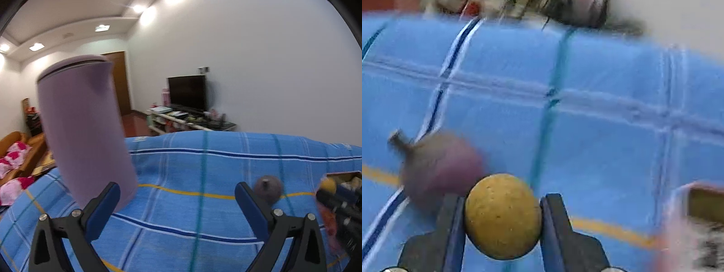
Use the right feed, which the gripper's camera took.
which farther the blue checked cloth @ [604, 127] vs the stem @ [399, 142] = blue checked cloth
the small round yellow-brown fruit @ [502, 225] breadth (centimetres) = 2.3
estimated 3D distance, the small round yellow-brown fruit @ [502, 225] to the blue checked cloth @ [604, 127] (centimetres) = 14.5
